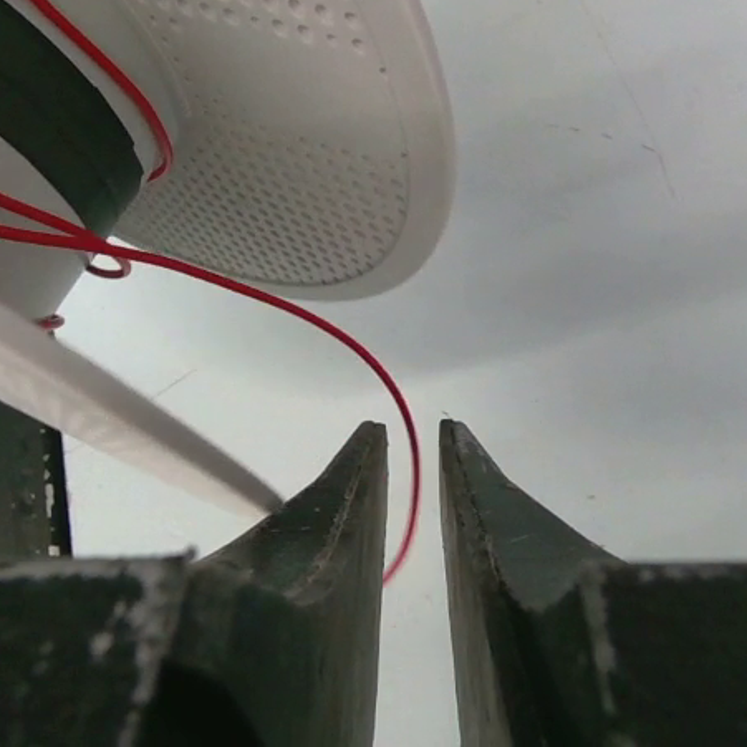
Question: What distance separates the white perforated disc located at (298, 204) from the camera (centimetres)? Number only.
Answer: 14.5

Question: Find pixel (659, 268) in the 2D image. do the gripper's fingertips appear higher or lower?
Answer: Lower.

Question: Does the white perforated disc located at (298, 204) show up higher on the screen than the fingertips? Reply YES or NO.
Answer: YES.

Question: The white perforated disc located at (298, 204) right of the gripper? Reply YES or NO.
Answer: NO.

